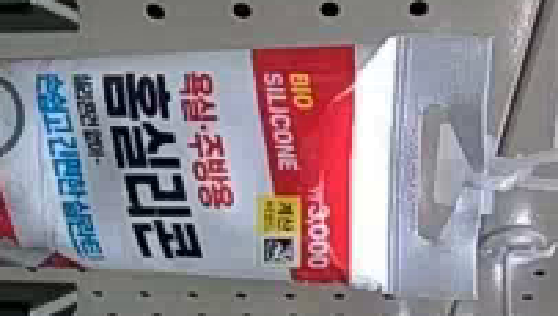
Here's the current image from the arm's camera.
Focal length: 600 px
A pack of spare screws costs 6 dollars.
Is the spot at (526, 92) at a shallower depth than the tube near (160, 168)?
No.

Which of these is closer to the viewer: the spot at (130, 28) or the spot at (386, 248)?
The spot at (386, 248).

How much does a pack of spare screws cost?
A pack of spare screws costs 6 dollars.

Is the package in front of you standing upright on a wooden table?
No, it isn't.

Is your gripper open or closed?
I can't tell, because the gripper's fingers can't be clearly made out in this view.

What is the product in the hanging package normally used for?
It is normally used for sealing gaps and joints in places like bathrooms and kitchens.

